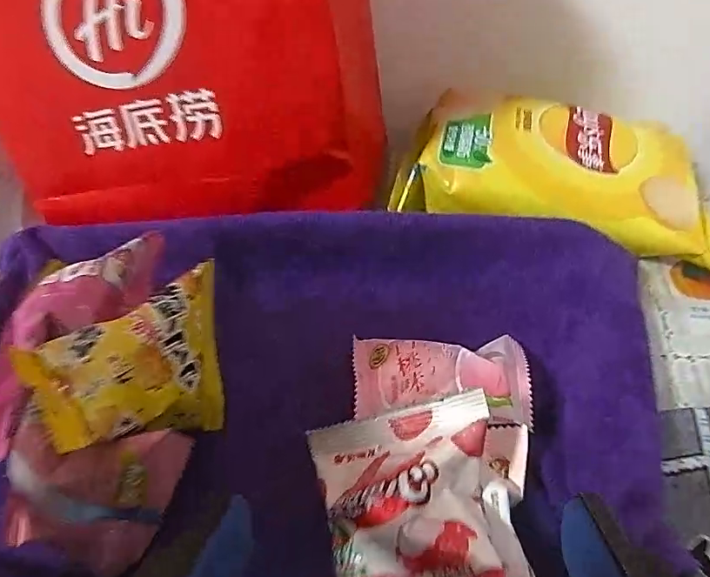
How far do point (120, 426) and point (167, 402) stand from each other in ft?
0.063

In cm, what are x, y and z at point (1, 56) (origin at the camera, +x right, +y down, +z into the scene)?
(-20.3, -13.9, 23.6)

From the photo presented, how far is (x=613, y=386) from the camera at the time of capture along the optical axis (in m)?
0.182

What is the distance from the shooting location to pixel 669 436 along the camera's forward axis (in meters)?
0.186

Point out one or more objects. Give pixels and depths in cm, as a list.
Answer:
- purple cloth [396,279]: 26.0 cm
- white-and-red candy packet [430,526]: 14.5 cm
- pink packet [438,374]: 20.1 cm
- yellow packet [128,370]: 16.3 cm
- red paper bag [171,11]: 21.9 cm

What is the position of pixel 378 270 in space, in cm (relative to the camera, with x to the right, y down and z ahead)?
(1.2, -0.9, 26.4)

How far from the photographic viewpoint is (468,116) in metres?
0.299

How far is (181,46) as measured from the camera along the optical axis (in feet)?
0.760

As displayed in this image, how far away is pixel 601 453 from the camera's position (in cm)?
16.5

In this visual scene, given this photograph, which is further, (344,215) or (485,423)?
(344,215)

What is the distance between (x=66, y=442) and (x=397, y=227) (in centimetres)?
17.5

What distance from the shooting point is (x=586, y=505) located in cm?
9.5

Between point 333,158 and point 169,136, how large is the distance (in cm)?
9.0

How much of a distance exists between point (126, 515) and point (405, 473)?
3.74 inches

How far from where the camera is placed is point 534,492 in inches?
6.80

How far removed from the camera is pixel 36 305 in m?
0.201

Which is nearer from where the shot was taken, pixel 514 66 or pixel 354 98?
pixel 354 98

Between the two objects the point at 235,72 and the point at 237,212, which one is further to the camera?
the point at 237,212
